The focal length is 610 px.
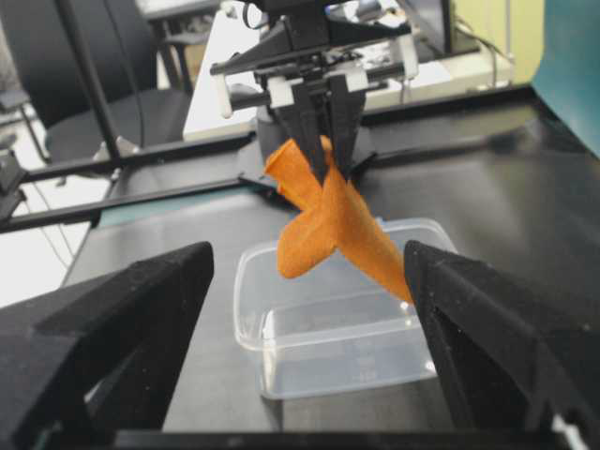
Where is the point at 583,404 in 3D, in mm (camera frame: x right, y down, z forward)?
(36, 22, 77)

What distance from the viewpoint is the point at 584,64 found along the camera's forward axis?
706 mm

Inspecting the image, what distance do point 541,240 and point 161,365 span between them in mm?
556

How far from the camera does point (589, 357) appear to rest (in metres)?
0.079

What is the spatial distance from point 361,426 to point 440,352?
0.361m

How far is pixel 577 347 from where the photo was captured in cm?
8.0

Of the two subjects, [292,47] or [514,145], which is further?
[514,145]

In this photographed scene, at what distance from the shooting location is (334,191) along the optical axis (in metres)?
0.396

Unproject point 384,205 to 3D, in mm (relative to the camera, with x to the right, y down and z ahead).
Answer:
(103, -32, 708)

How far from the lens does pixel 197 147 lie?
0.899 meters

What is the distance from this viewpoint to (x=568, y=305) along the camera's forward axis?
9.6cm

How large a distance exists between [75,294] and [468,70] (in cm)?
110.4

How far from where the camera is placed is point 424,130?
849 millimetres

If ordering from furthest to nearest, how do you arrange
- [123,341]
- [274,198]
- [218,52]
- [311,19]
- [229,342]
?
[218,52] > [274,198] > [229,342] > [311,19] > [123,341]

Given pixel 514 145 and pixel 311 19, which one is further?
pixel 514 145

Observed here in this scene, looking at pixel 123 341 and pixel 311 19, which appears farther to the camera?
pixel 311 19

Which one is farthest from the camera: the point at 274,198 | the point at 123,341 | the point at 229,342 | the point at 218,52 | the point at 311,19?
the point at 218,52

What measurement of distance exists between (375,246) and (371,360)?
12.8cm

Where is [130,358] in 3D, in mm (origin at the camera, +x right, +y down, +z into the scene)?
(-34, 26, 126)

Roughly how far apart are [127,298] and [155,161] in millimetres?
836

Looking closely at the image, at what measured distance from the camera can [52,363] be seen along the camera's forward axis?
8.1 cm

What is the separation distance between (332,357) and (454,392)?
1.180 ft

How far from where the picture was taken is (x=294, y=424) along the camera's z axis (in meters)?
0.480
